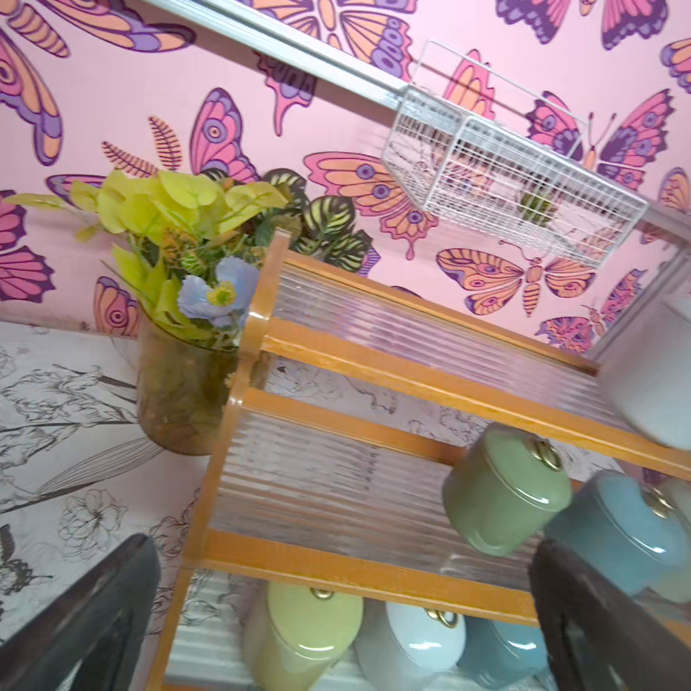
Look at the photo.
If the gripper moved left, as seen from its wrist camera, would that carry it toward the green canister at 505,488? No.
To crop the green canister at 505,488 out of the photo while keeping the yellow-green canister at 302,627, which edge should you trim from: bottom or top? Top.
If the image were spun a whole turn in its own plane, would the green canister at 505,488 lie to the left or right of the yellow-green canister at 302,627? Right.
